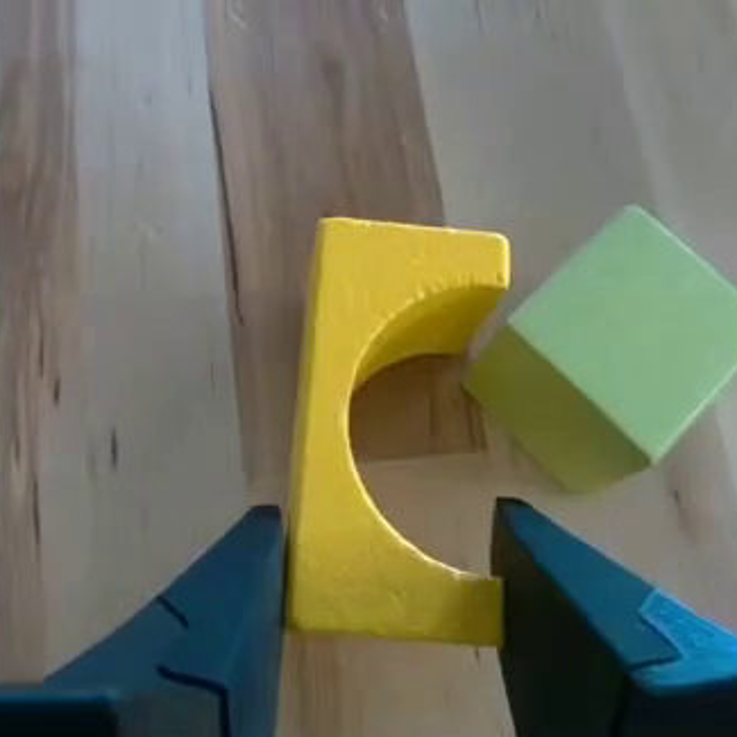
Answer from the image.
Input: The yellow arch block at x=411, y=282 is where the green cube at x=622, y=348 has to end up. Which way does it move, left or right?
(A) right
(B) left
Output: (B)
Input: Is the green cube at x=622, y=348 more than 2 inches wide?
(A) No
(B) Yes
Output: (A)
